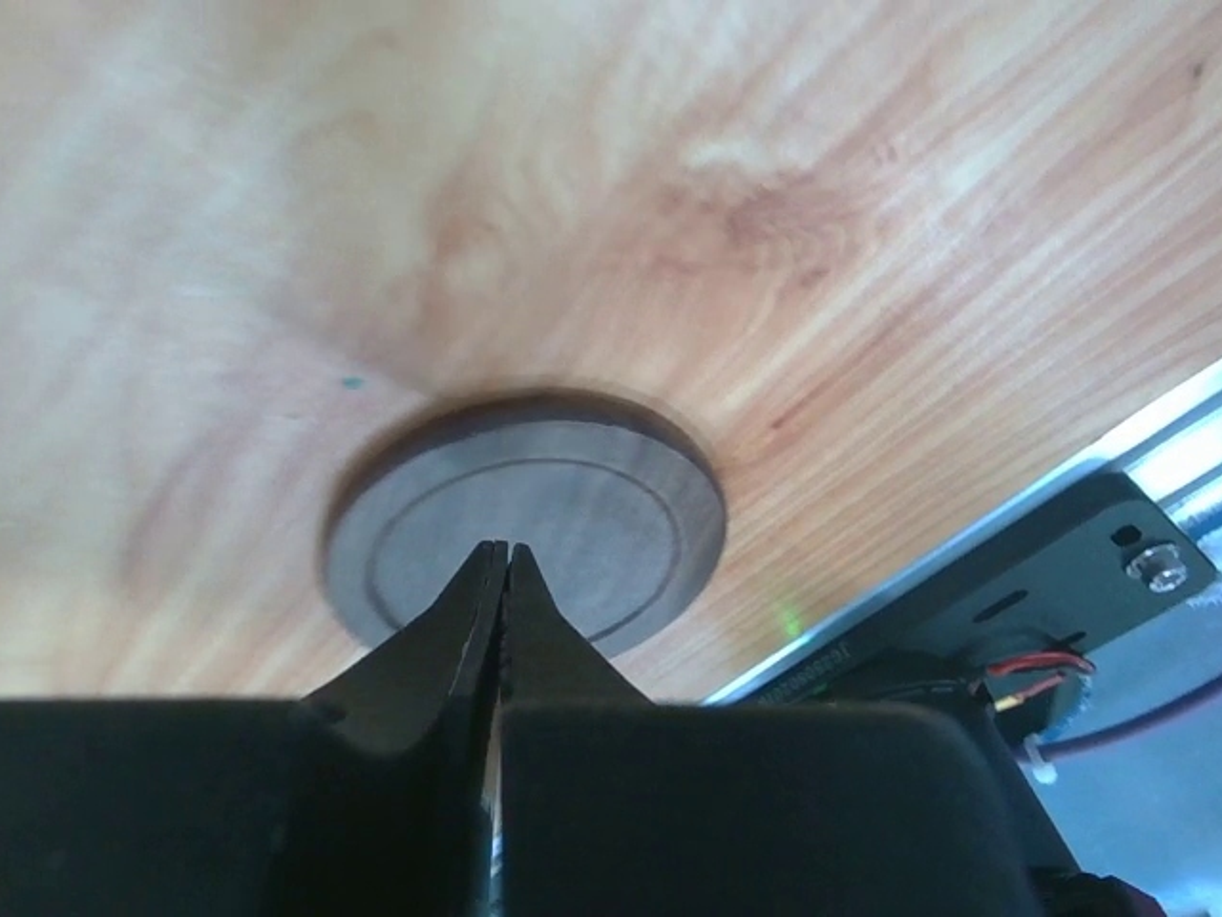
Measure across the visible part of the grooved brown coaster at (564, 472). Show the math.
True size ≈ 8.4 cm
Edge pixels: (332, 514), (724, 530)
Size in pixels = √((724 − 332)² + (530 − 514)²) = 392 px
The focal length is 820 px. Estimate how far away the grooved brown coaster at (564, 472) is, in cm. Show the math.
Depth = focal length × true size ÷ size in pixels = 820 × 8.4 ÷ 392 = 17.6 cm
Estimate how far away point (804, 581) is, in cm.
21.3
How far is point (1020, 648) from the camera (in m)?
0.25
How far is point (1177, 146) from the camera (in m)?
0.14
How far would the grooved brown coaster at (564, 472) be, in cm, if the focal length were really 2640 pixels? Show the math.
Depth = focal length × true size ÷ size in pixels = 2640 × 8.4 ÷ 392 = 56.6 cm
